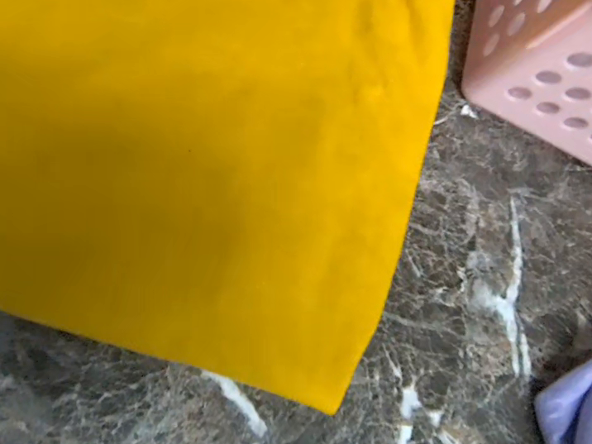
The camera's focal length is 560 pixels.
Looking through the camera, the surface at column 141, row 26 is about 7 inches away.
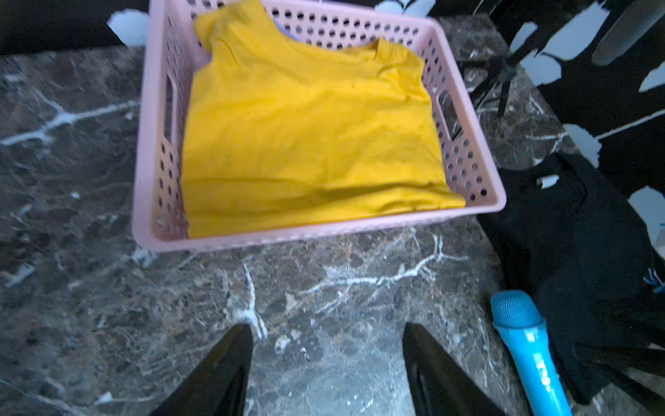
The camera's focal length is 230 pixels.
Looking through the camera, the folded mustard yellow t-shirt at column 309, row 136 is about 10 inches away.
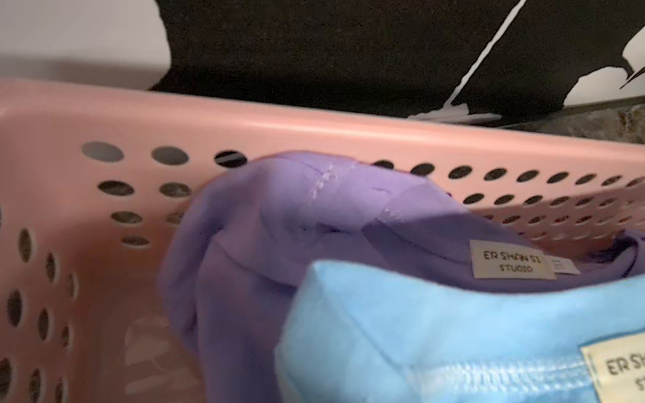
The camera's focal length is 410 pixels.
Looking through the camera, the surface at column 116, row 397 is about 6 inches away.
